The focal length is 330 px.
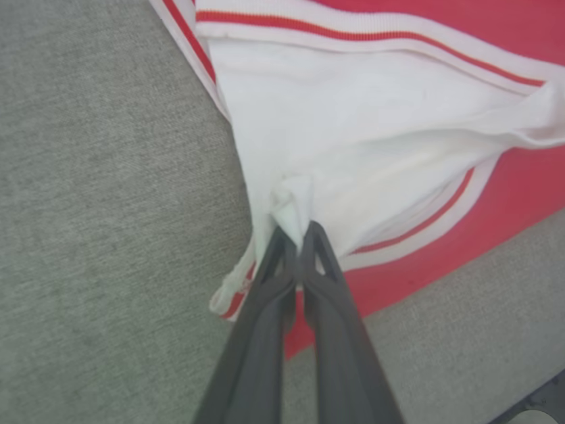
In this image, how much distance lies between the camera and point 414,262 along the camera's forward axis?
142 mm

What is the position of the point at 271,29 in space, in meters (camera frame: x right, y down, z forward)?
(-0.004, -0.076, 0.136)

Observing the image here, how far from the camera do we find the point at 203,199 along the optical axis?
13.5 cm

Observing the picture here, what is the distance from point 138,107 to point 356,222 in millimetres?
99

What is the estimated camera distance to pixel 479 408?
0.145m

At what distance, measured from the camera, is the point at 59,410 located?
0.399ft

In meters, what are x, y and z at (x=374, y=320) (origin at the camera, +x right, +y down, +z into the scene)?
(0.040, 0.047, 0.141)

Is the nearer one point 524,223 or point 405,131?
point 405,131

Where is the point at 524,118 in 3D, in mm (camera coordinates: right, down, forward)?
(107, -41, 135)

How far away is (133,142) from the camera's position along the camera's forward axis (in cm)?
13.5

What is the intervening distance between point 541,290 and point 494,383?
5.2 cm

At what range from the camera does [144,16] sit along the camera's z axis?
14.5 cm

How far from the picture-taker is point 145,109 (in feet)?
0.451

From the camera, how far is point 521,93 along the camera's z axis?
14.2 cm

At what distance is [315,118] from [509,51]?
111 millimetres

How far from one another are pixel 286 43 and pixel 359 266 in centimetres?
9.8

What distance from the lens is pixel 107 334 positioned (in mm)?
125

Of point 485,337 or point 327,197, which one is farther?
point 485,337

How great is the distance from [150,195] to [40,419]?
88mm

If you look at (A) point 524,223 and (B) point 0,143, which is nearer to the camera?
(B) point 0,143

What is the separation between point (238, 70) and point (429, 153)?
0.281 ft
